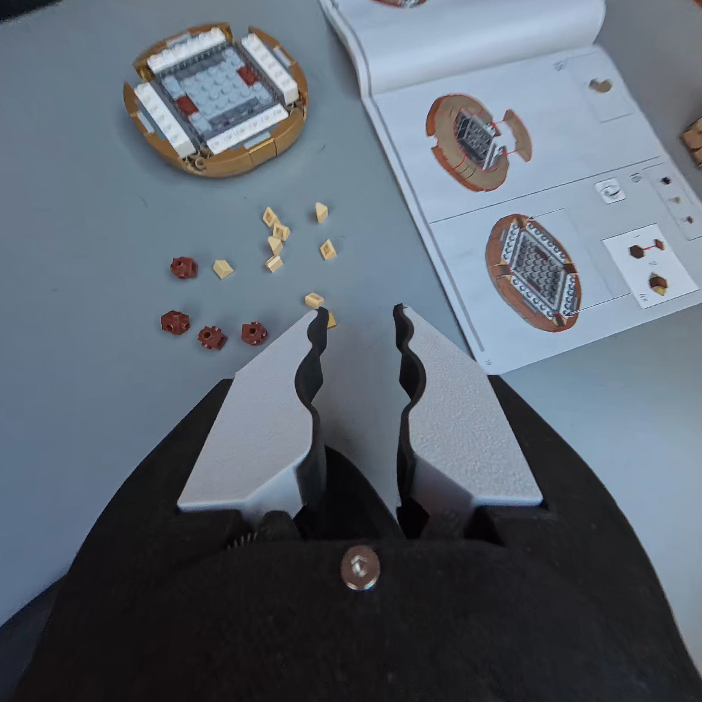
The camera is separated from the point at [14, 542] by 15.6 centimetres.
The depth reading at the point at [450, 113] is 20.5 centimetres.
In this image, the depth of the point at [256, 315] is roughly 17.9 centimetres.
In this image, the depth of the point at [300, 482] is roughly 7.2 centimetres.
